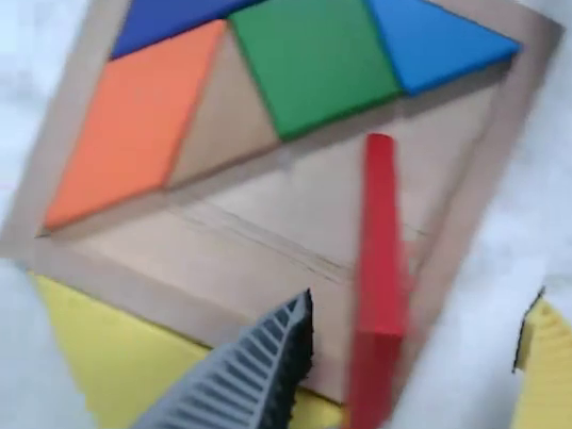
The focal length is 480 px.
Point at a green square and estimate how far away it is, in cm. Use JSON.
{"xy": [314, 52], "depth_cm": 13.4}
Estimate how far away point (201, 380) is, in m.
0.09
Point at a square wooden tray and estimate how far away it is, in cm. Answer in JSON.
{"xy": [502, 149], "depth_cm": 14.1}
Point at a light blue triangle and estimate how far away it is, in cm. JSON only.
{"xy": [426, 33], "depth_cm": 13.6}
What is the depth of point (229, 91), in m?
0.14
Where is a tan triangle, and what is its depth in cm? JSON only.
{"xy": [219, 122], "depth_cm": 13.5}
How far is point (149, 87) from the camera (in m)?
0.13
